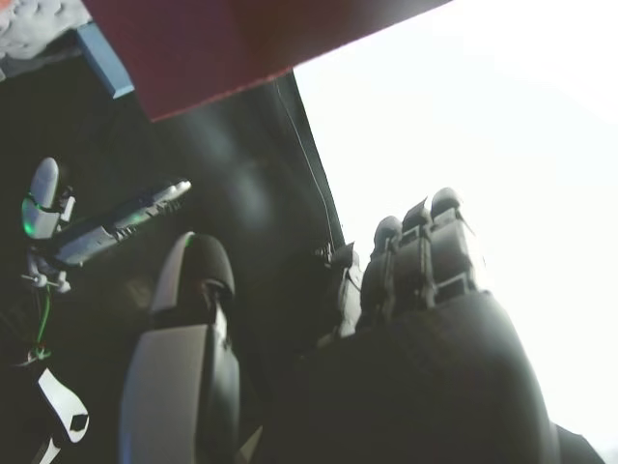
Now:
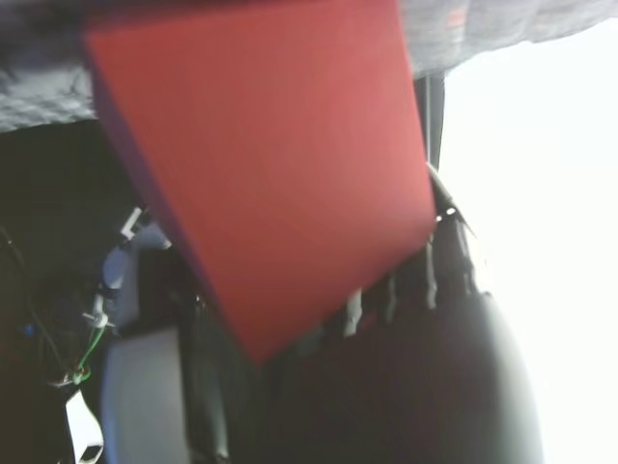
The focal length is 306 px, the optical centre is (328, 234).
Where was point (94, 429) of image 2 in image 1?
[74, 401]
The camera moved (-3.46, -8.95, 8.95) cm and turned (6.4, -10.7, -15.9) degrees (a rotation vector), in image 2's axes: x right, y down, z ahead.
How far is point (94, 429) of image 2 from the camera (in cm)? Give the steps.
Match in image 1: (74, 401)
Lens distortion: too large to triangulate
Depth ≈ 48.7 cm
